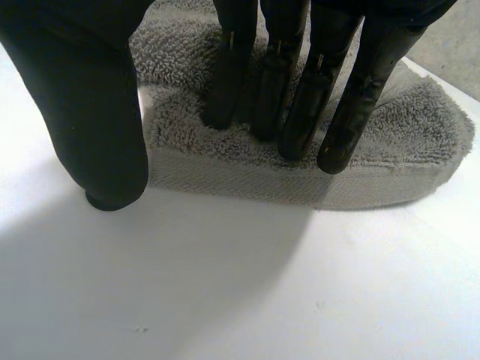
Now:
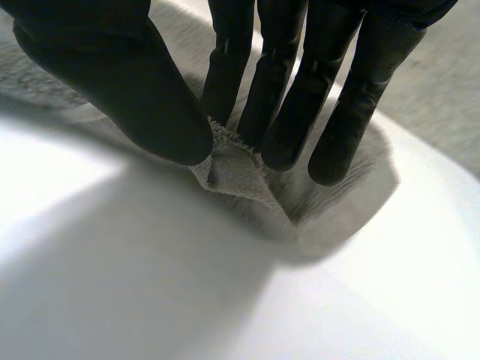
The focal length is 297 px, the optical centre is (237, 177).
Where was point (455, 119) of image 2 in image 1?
out of view
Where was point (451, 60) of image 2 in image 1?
out of view
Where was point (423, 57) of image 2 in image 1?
out of view
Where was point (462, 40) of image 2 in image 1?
out of view
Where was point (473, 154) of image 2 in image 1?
out of view
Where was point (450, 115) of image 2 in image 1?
out of view
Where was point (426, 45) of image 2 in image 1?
out of view
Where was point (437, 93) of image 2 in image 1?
out of view
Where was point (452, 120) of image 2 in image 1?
out of view
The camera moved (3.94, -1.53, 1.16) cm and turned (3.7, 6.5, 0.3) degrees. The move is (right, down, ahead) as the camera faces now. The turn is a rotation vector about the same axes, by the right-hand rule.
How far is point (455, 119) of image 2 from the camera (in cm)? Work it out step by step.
In image 1: out of view, so can't triangulate
Estimated depth ≈ 57.3 cm
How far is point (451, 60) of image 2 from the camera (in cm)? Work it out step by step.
In image 1: out of view, so can't triangulate
Estimated depth ≈ 53.7 cm
